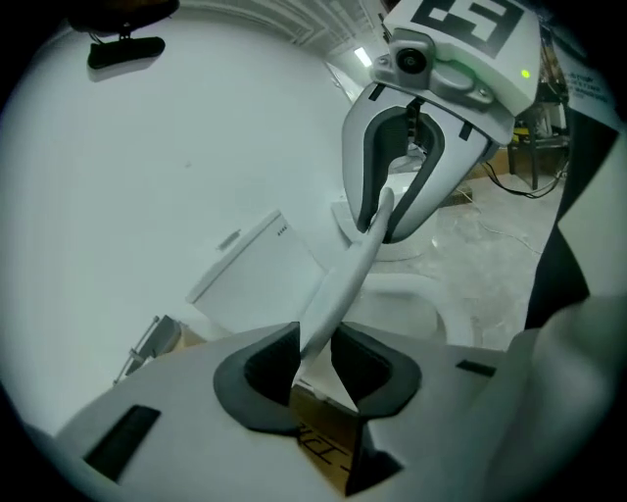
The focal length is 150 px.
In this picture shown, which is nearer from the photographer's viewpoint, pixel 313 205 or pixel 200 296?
pixel 200 296

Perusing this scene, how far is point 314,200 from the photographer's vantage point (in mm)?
865

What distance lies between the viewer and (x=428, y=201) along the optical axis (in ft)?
0.259

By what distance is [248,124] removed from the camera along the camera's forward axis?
566 mm

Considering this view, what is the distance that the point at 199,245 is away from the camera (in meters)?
0.426

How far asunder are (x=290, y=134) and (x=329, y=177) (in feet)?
1.298

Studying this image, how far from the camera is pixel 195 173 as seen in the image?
1.359ft

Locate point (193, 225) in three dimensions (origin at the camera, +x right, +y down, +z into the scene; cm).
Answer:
(-40.5, -8.3, 41.4)

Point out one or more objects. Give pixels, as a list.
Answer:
- white toilet bowl (415, 305)

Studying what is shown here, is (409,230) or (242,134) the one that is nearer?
(409,230)

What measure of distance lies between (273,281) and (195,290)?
0.199 meters

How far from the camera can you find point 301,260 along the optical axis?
0.479 meters

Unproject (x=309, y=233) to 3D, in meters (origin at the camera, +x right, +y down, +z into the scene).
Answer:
(-0.026, -0.093, 0.811)

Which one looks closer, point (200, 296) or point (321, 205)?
point (200, 296)

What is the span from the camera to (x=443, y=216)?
880 millimetres

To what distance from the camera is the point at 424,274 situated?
71.9 centimetres

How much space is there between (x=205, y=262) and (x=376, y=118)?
56.4 centimetres

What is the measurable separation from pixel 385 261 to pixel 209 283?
3.151 feet
